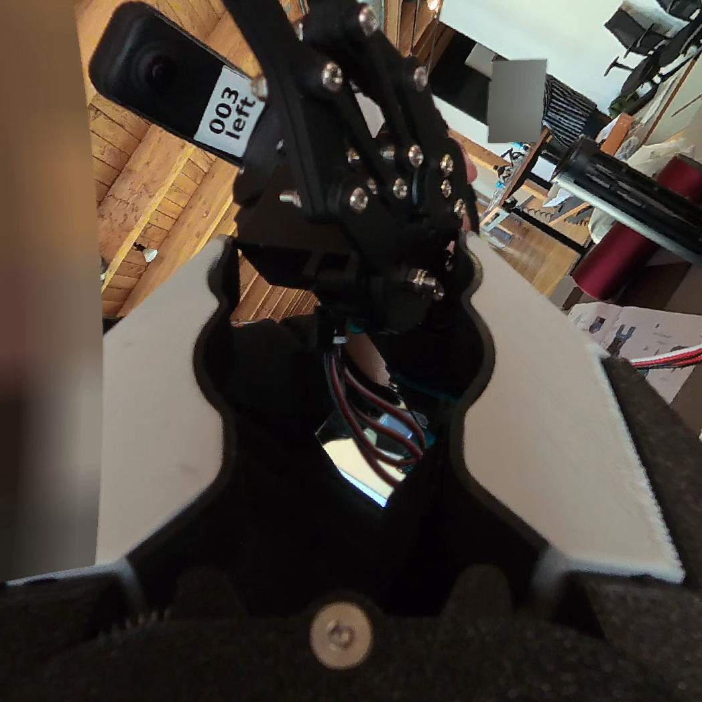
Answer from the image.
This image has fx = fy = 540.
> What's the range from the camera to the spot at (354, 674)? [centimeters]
Depth: 5.6 centimeters.
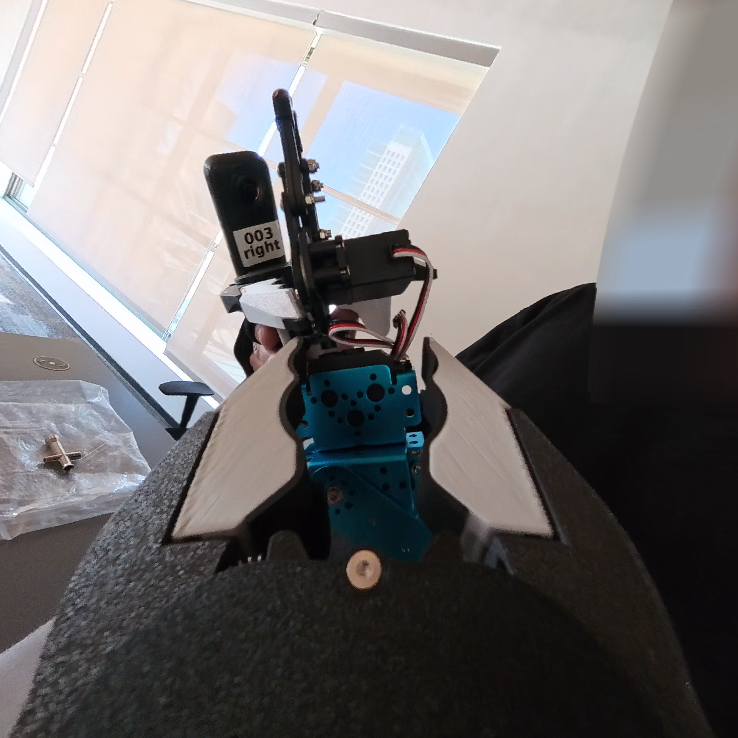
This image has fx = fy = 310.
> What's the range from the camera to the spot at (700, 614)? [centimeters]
Depth: 18.5 centimeters.
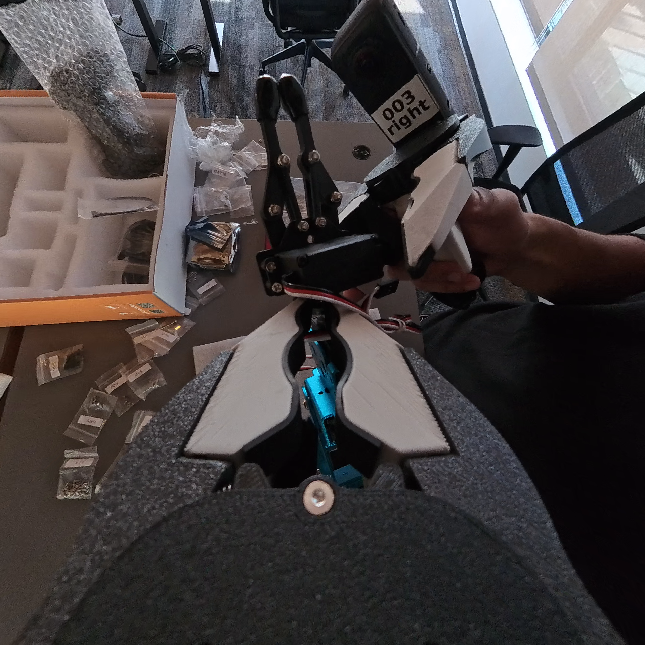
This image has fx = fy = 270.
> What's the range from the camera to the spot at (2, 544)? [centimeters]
Depth: 31.5 centimeters.
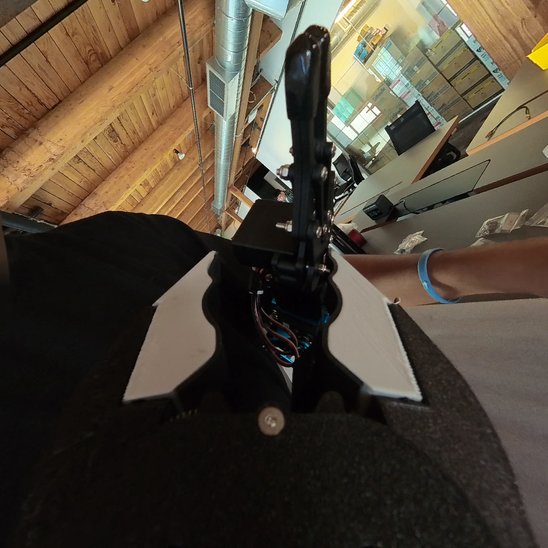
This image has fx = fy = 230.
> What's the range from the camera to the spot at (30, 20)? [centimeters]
Depth: 157.8 centimeters.
